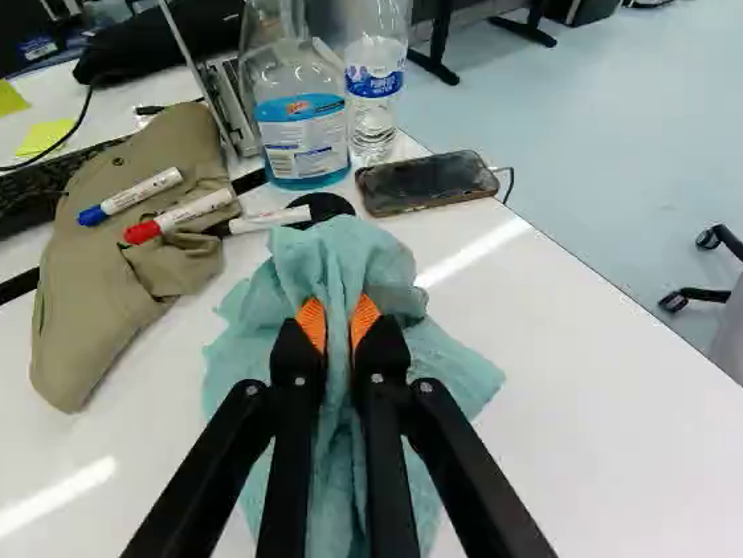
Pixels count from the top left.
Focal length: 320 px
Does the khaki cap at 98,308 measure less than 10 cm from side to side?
no
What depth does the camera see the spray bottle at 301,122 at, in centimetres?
32.5 cm, roughly.
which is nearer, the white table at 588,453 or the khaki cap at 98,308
The white table, I think.
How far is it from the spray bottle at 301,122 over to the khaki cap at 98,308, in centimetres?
26.4 cm
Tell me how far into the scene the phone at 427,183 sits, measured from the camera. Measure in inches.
The camera is 14.9 in from the phone at 427,183.
